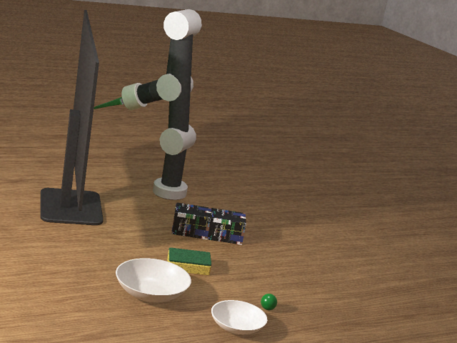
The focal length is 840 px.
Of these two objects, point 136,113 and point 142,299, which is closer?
point 142,299

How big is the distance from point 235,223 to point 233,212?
6.2 centimetres

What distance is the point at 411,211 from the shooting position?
2808 millimetres

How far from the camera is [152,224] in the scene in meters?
2.363

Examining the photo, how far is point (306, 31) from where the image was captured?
5670 millimetres

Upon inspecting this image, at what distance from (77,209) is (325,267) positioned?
0.704 meters

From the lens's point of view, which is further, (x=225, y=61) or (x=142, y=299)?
(x=225, y=61)

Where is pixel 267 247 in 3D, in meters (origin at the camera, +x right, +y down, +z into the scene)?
(0.109, 0.212, 2.346)

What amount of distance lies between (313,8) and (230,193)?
12.251 ft

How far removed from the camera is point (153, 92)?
8.195 ft

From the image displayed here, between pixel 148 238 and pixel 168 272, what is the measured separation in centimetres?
24.2

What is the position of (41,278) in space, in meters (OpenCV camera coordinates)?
(-0.440, 0.251, 1.973)

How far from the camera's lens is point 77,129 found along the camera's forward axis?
7.425ft

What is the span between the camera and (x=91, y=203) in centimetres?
240.0

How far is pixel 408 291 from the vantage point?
2239mm

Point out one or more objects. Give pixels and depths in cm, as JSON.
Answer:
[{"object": "ball", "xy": [268, 301], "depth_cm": 199.2}]

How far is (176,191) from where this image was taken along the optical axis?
8.323 ft

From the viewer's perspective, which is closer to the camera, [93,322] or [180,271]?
[93,322]
